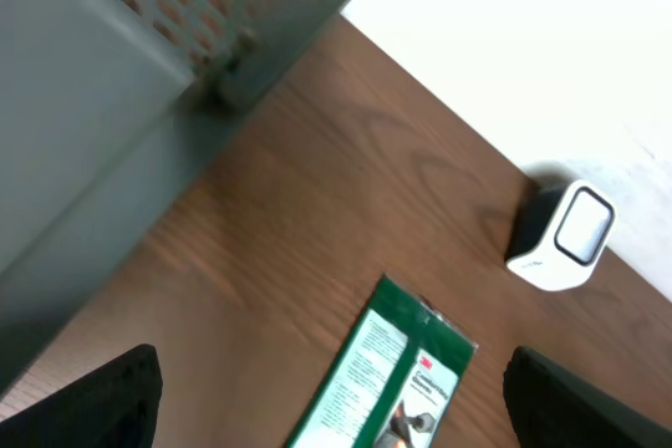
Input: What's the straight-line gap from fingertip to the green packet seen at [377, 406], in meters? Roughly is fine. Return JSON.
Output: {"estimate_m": 0.33}
